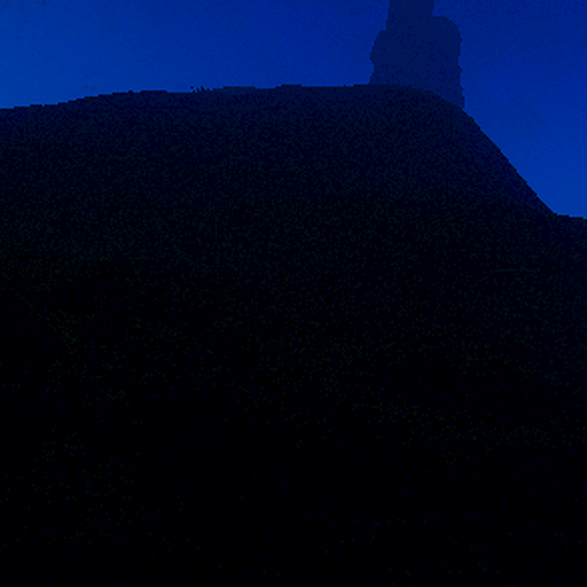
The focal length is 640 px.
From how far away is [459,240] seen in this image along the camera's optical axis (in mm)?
23892

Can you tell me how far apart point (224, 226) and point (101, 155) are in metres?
8.36

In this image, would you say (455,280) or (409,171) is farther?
(409,171)

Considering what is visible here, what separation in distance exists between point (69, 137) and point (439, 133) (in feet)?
72.4

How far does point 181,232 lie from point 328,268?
649 cm

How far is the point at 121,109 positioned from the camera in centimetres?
3858

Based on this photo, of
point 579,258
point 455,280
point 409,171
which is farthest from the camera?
point 409,171

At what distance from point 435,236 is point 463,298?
3432 millimetres

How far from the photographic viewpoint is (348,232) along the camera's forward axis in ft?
79.0

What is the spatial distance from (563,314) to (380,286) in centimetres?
757

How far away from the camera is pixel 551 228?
26954 mm

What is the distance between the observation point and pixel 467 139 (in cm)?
4156

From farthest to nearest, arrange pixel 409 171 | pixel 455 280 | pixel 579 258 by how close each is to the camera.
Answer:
pixel 409 171 → pixel 579 258 → pixel 455 280

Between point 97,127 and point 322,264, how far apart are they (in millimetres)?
19581

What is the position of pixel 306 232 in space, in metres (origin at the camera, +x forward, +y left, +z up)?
(24.31, -0.51, 2.28)

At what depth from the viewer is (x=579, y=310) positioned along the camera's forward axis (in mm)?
24285

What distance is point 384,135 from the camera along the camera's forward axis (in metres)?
38.7

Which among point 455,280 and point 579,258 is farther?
point 579,258

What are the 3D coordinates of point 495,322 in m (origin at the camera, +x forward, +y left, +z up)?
(20.65, -6.52, -1.00)

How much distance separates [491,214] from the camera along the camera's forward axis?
1037 inches

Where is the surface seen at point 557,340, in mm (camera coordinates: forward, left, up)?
(21352, -8907, -1680)

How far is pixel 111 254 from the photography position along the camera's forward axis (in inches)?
840

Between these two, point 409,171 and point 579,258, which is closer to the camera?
point 579,258
